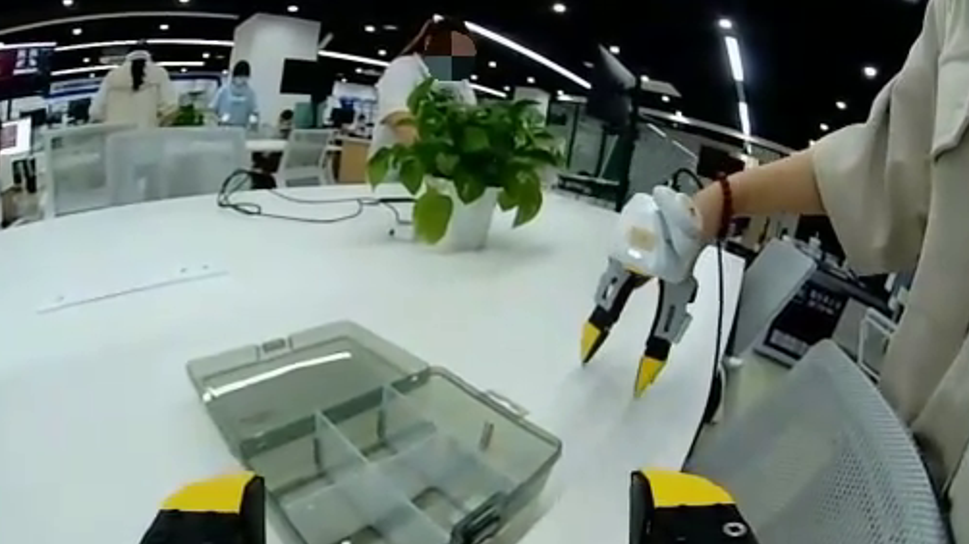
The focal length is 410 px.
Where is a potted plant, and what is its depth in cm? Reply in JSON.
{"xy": [475, 161], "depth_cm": 67.2}
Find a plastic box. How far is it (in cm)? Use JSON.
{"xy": [392, 465], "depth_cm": 26.0}
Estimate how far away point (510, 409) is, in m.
0.27
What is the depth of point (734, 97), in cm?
403.4
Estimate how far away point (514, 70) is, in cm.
532.2
